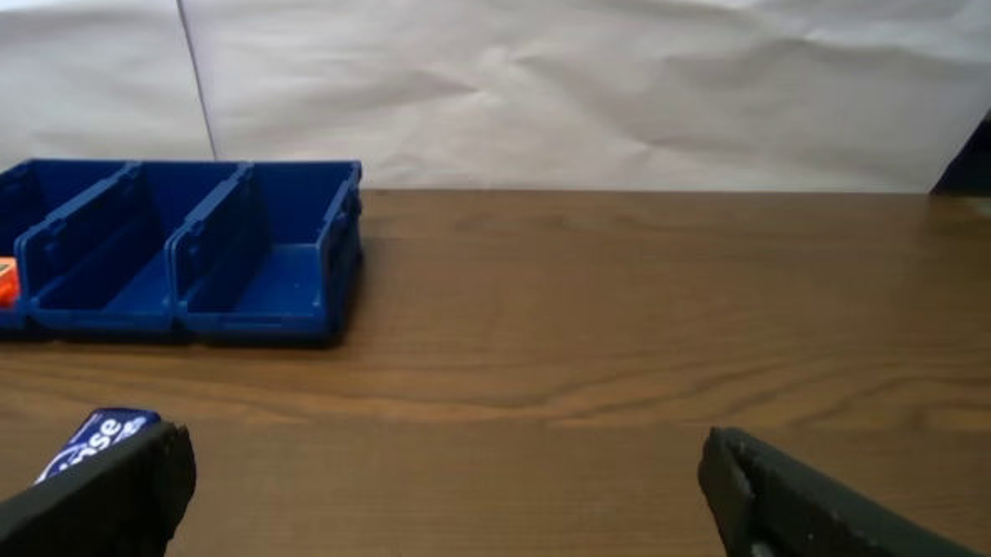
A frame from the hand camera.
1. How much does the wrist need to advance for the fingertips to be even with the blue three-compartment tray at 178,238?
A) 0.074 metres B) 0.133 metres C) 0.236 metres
C
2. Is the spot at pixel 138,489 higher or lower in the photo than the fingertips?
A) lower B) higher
A
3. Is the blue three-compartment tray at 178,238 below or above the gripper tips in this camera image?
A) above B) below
A
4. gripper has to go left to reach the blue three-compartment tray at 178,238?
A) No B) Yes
B
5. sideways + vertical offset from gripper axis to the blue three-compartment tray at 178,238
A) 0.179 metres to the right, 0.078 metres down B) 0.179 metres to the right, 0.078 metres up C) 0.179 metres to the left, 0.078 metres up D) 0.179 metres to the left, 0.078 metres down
D
